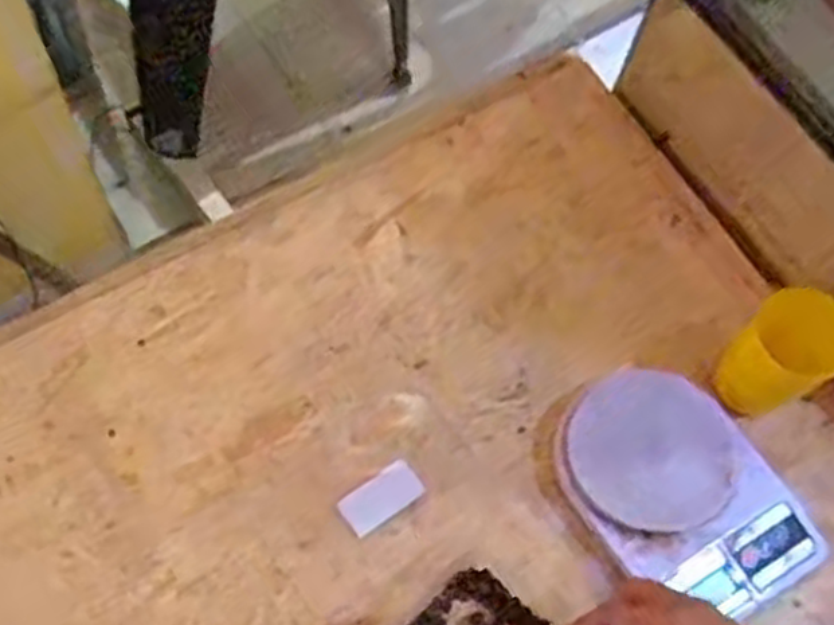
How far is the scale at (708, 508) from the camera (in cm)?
70.4
